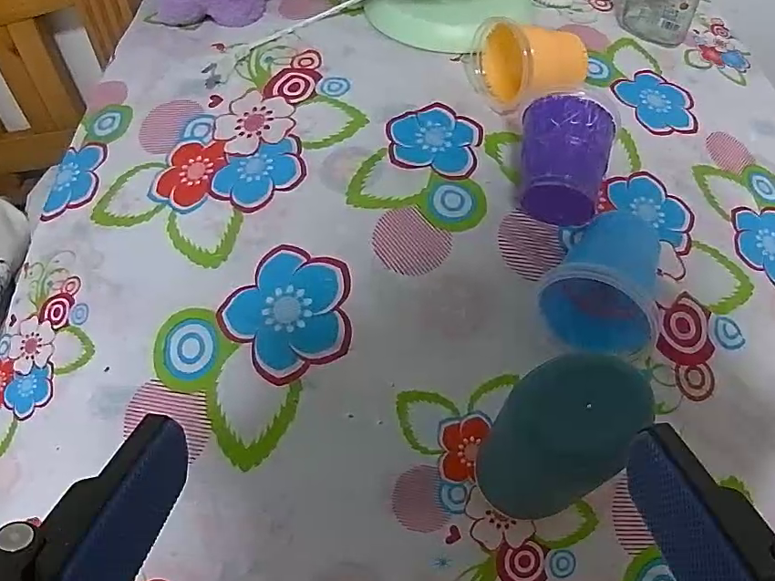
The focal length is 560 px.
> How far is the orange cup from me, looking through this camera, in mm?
404 mm
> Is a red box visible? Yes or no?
no
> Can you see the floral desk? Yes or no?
yes
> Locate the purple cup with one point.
(567, 156)
